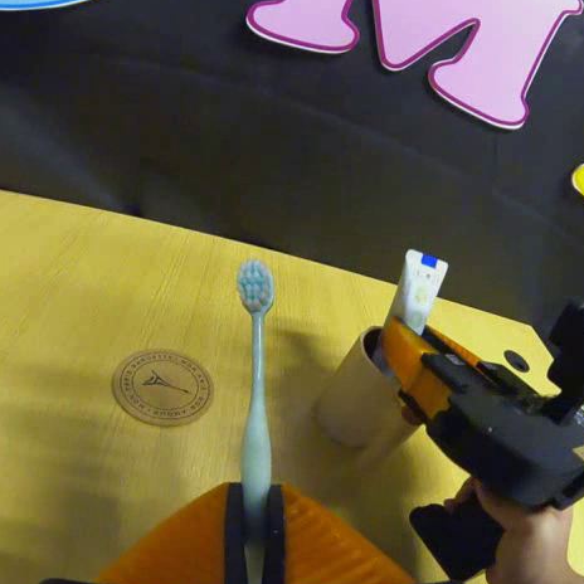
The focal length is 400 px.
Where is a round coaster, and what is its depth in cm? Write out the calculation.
Pixel: (162, 383)
Edge pixels: (112, 388), (210, 388)
Span in the image = 210 - 112 = 98 px
True span: about 8.9 cm
Depth = focal length * true span / span in the image = 400 * 8.9 / 98 = 36.3 cm
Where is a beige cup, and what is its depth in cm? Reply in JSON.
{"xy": [364, 423], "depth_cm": 32.7}
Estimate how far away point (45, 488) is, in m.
0.23
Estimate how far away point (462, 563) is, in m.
0.17
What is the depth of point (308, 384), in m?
0.42
